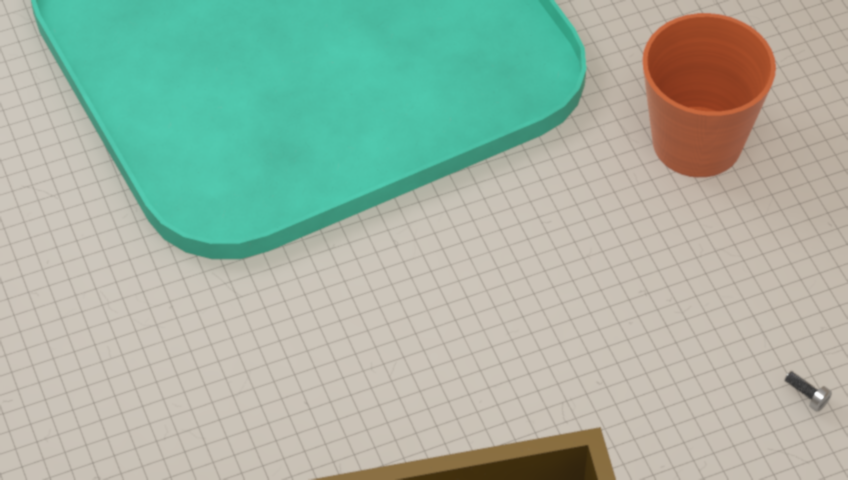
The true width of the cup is 0.08 m.
